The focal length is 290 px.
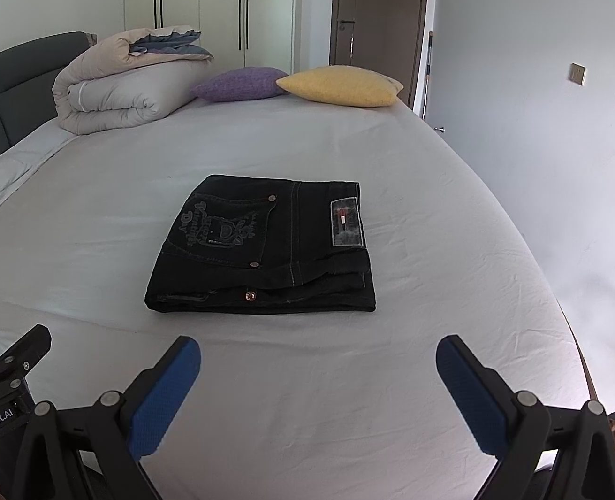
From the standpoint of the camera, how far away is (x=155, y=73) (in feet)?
2.791

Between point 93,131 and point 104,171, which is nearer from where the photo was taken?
point 104,171

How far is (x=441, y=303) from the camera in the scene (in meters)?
0.289

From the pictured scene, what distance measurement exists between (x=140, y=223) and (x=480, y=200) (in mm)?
582

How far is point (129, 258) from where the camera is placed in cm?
34.0

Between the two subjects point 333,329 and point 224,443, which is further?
point 333,329

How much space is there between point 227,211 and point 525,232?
1.653 meters

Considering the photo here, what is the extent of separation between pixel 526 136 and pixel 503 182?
359 millimetres

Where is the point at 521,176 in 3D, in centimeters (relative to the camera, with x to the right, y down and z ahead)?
(126.9, -44.1, 134.0)

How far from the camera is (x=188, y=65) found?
3.351 ft

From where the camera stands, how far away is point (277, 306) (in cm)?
27.2

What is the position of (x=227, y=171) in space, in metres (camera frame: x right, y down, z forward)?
(-0.154, -0.149, 0.527)

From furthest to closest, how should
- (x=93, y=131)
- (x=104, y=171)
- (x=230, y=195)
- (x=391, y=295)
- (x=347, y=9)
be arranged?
(x=347, y=9)
(x=93, y=131)
(x=104, y=171)
(x=230, y=195)
(x=391, y=295)

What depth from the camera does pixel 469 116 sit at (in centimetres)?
187.4

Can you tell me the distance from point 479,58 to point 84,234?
255.2cm

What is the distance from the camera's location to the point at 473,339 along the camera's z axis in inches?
9.89

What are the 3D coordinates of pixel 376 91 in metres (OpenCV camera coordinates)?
(0.229, -0.536, 0.855)

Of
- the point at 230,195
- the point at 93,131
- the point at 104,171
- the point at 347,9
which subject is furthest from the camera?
the point at 347,9

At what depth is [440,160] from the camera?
578 millimetres

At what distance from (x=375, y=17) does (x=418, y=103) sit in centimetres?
111.6

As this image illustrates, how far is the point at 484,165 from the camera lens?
173.6 cm

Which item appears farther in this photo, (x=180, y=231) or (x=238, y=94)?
(x=238, y=94)

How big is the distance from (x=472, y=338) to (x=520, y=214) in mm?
1585
